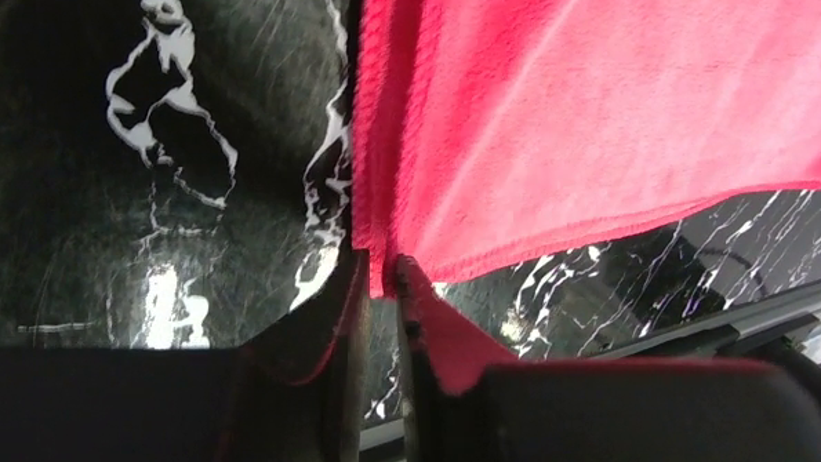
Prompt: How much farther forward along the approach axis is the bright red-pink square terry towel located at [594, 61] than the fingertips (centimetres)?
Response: 5.2

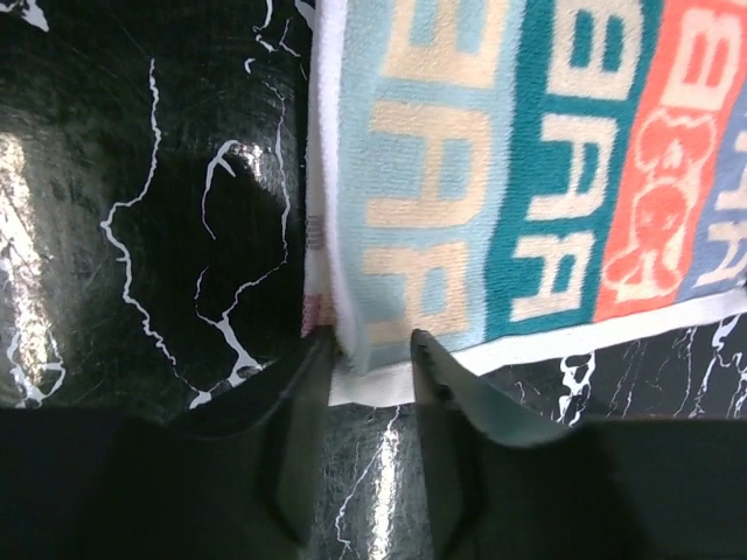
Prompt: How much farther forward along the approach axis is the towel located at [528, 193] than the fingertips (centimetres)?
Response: 4.5

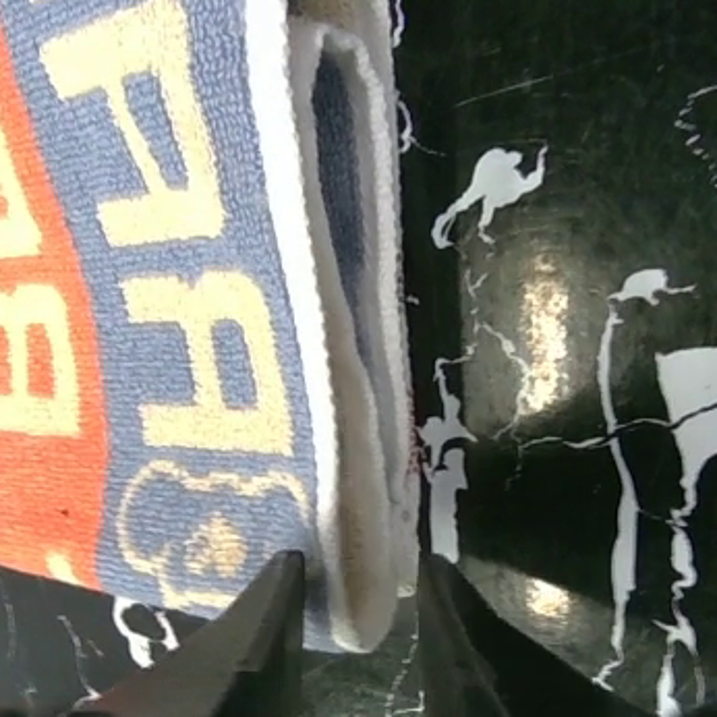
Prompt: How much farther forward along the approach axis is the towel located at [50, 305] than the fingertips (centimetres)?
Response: 6.0

